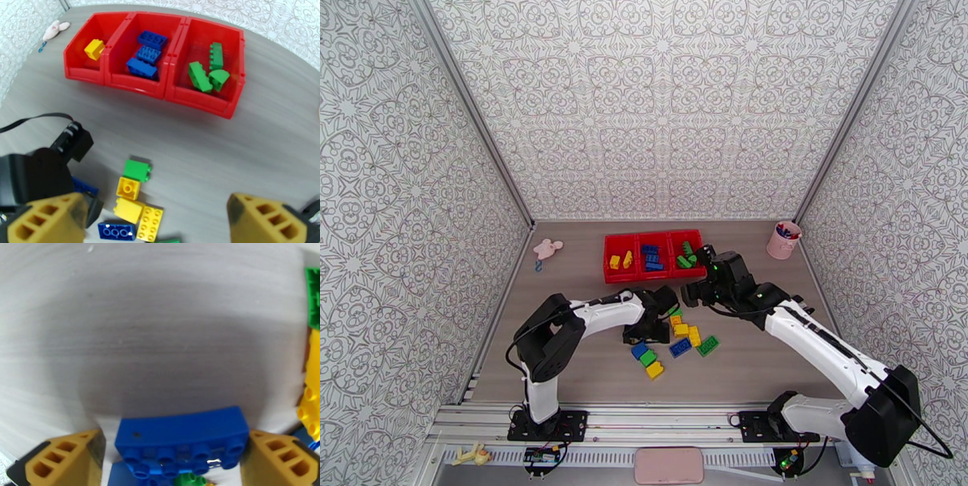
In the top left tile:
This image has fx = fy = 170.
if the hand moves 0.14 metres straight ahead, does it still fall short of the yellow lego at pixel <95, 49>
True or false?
true
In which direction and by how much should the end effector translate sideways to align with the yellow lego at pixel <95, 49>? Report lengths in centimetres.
left 15.1 centimetres
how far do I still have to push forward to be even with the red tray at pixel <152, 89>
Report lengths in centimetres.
21.9 centimetres
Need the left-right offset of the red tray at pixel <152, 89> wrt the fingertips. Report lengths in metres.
left 0.013 metres
